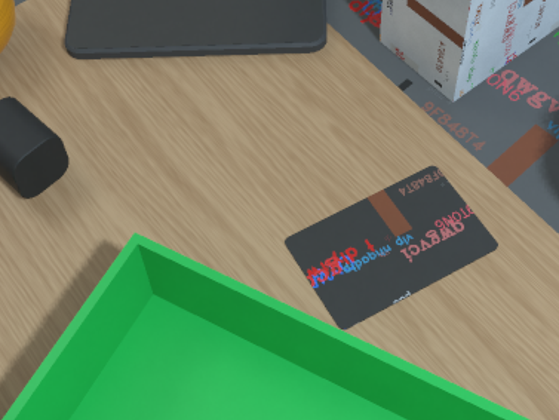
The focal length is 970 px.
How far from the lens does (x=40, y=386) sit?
377 mm

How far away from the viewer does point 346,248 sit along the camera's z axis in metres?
0.456

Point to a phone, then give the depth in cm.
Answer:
(197, 8), 53.1 cm

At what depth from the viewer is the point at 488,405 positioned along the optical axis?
1.194 feet

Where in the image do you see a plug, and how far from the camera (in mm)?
(18, 146), 454 mm

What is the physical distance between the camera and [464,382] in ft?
1.381

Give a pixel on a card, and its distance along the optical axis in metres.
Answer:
(389,247), 0.456 metres

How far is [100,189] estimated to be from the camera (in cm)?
48.0
